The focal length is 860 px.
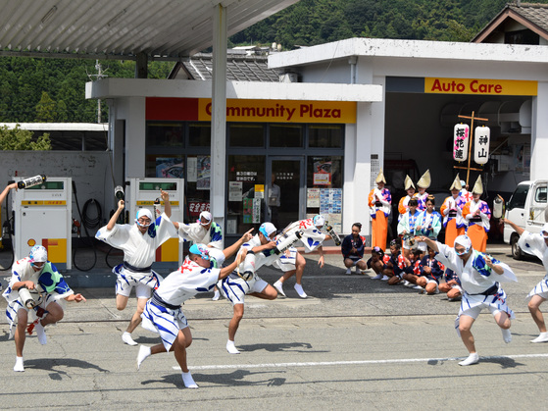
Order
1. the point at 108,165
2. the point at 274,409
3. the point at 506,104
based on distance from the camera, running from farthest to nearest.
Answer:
the point at 506,104
the point at 108,165
the point at 274,409

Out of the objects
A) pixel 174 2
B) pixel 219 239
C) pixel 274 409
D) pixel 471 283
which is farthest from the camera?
pixel 174 2

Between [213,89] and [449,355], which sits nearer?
[449,355]

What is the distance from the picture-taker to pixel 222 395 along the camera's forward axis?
8660 mm

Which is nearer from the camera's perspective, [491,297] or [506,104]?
[491,297]

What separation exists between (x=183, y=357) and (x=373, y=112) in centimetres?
1342

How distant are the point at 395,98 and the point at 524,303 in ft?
53.0

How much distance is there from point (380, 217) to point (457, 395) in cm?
1075

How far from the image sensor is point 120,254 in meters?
18.4

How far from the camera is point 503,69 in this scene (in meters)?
22.5

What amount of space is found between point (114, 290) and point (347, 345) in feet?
18.4

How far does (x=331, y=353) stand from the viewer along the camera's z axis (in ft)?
35.3

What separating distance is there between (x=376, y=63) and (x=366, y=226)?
4.09 metres

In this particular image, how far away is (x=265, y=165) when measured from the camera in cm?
2070

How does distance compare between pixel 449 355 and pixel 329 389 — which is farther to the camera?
pixel 449 355

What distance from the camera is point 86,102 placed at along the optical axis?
6112 cm

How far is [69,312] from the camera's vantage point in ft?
43.6

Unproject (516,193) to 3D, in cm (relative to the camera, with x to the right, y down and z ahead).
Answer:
(607, -29, 2147)

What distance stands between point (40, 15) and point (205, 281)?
9.96 metres

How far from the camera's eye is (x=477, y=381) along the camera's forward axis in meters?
9.45

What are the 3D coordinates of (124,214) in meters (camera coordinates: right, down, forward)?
(-2.93, 0.17, 16.68)

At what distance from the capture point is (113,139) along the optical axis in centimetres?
2136

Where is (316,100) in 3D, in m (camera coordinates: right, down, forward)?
(1.00, -2.50, 20.38)
